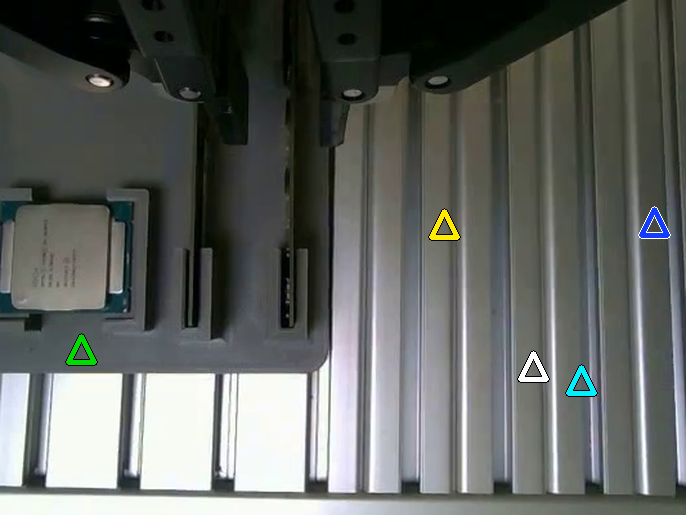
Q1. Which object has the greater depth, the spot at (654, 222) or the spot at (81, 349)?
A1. spot at (654, 222)

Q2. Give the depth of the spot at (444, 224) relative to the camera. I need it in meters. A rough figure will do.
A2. 0.23

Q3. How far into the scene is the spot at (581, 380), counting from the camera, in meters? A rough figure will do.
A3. 0.23

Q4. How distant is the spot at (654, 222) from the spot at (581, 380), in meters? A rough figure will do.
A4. 0.08

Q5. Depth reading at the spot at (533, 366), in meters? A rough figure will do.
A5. 0.23

